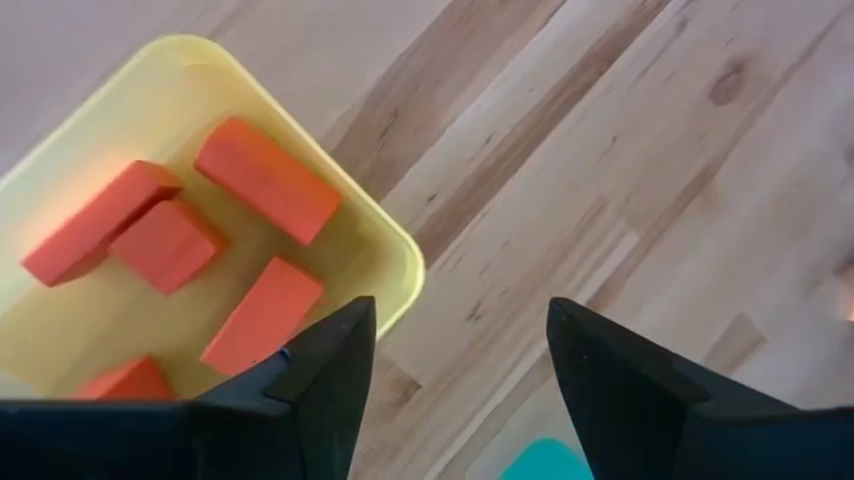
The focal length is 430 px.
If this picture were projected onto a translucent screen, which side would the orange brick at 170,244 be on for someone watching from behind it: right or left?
right
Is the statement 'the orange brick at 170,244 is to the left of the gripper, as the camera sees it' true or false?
true
